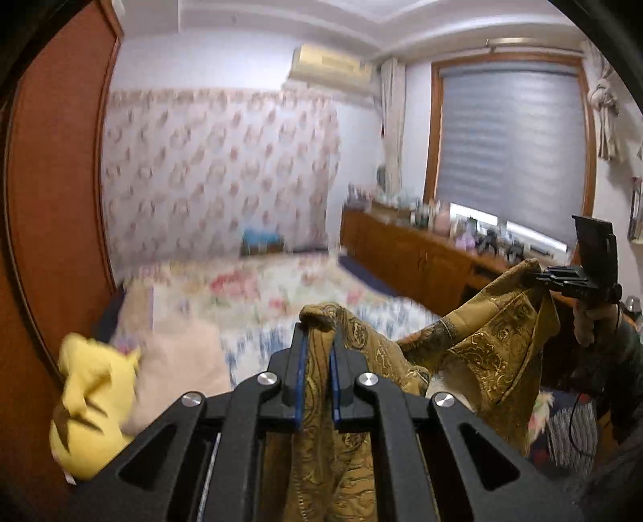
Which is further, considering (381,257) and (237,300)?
(381,257)

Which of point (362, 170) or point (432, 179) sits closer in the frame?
point (432, 179)

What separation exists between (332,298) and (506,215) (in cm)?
148.2

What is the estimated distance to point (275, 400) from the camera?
70 mm

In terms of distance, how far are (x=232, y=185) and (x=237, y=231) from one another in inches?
16.53

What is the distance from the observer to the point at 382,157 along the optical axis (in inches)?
96.51

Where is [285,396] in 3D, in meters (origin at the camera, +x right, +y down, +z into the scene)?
(-0.011, 0.042, 0.072)

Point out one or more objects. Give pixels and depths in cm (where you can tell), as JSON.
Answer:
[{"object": "cluttered wooden dresser", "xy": [422, 257], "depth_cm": 170.1}, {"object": "mustard-gold paisley garment", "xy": [474, 353]}, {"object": "beige pillow", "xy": [181, 374], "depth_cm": 33.5}, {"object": "yellow plush toy", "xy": [89, 402]}]

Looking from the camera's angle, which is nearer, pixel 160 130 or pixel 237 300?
pixel 237 300

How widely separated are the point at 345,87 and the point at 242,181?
4.433 ft

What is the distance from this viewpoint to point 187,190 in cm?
179.0

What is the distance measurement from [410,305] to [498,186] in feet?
5.09

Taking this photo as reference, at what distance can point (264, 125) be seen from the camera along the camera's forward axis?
1.88 meters

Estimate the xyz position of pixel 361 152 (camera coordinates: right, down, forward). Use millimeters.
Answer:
(454, -1209, 2406)

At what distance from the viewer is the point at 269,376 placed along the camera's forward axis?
0.252 feet

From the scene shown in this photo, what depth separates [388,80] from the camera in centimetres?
187.7

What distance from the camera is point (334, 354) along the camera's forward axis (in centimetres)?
9.3

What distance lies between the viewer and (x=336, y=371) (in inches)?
3.31
